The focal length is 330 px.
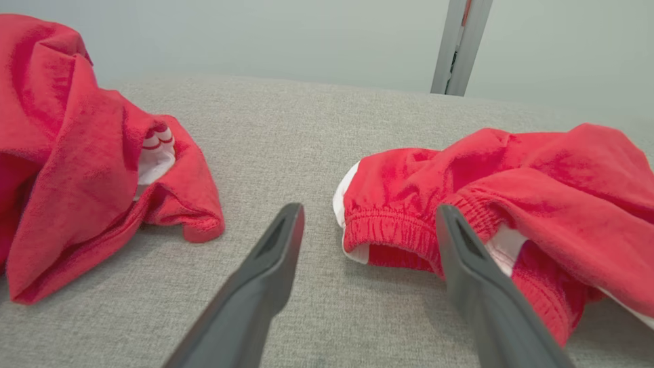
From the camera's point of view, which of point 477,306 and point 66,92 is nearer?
point 477,306

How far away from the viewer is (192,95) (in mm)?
367

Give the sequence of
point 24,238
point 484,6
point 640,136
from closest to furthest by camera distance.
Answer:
point 24,238
point 640,136
point 484,6

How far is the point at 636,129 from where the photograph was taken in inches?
13.71

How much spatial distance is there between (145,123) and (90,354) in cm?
11.6

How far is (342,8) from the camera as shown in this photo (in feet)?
2.04

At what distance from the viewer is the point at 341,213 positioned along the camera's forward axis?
7.62 inches

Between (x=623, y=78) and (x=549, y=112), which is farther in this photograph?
(x=623, y=78)

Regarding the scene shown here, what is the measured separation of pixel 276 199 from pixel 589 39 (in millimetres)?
733

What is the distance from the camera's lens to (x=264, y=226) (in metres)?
0.21

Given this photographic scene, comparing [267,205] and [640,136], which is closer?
[267,205]

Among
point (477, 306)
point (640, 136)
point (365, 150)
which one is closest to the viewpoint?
point (477, 306)

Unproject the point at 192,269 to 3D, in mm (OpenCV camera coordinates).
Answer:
(-74, 48, 190)

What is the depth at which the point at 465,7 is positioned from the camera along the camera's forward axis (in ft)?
1.99

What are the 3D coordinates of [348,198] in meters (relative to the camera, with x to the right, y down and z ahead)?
(0.013, 0.008, 0.186)

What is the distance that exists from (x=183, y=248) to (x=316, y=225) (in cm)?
8.0

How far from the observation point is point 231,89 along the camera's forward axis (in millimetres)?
385

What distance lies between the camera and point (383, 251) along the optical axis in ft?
0.61

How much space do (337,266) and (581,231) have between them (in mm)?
123

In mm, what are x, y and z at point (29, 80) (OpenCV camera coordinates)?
(-140, -48, 165)

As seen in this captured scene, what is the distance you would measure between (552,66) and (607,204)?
2.152ft

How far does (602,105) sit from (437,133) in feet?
2.09

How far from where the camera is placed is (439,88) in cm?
69.7
